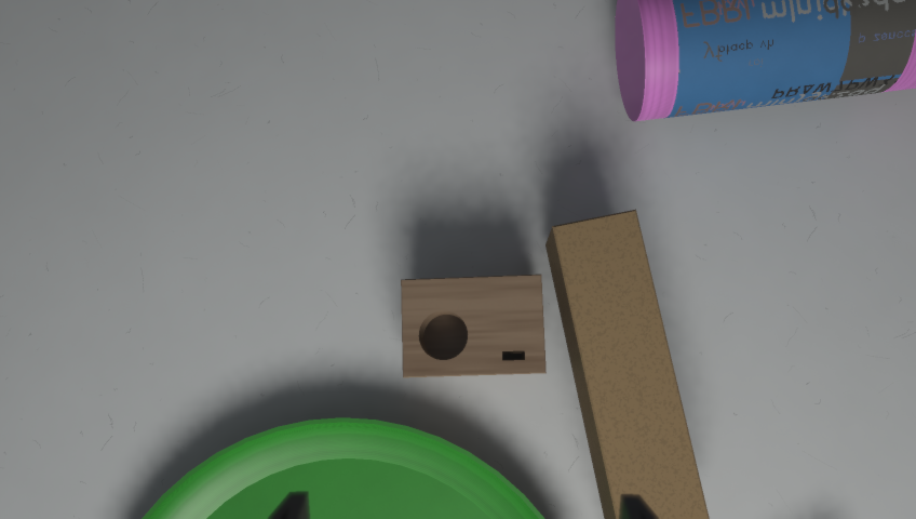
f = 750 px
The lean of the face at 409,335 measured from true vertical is 90 deg.
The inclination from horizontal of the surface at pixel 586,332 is 0 deg.
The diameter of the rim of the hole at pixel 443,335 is 2.2 cm.
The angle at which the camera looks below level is 81 deg.
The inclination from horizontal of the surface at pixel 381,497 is 0 deg.
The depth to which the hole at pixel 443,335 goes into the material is 2.2 cm.
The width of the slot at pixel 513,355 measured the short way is 0.4 cm.
